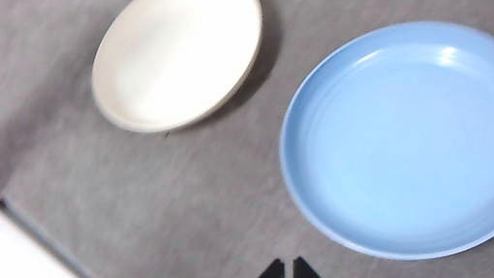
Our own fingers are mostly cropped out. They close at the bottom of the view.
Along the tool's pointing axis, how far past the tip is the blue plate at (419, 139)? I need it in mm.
231 millimeters or so.
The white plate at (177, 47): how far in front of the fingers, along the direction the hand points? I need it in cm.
Roughly 39.5 centimeters.
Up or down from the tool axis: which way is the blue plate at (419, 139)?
Move the gripper down.
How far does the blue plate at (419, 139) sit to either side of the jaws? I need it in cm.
Looks like 10.7 centimeters right.
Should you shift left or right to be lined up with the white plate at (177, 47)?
left
